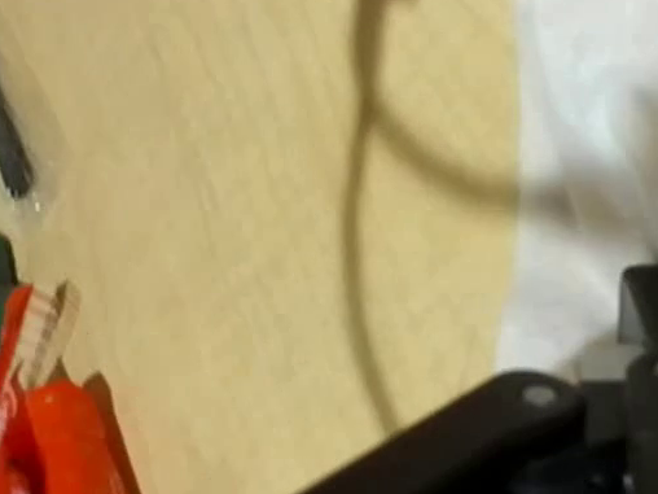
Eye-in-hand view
How much further away from here is the table at pixel x=218, y=110 than the spot at pixel x=478, y=126?
[A] 17 cm
[B] 8 cm
[C] 36 cm
B
From this vantage point, how far off is the spot at pixel x=306, y=36?
[A] 26 cm
[B] 37 cm
A
How far away does the spot at pixel x=215, y=69 sit from the point where this was shot?
[A] 16 cm
[B] 29 cm
B
Which object lies further away from the lens, the creased white cloth at pixel x=591, y=35 or the spot at pixel x=387, y=309?
[A] the creased white cloth at pixel x=591, y=35
[B] the spot at pixel x=387, y=309
B
